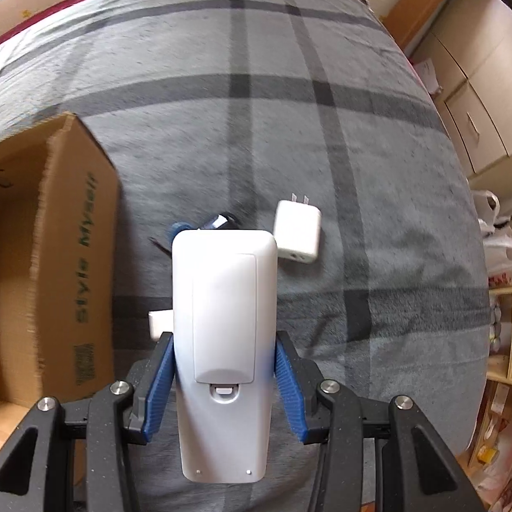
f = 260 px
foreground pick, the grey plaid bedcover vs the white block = the white block
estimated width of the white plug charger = 4.4 centimetres
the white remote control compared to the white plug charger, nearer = the white remote control
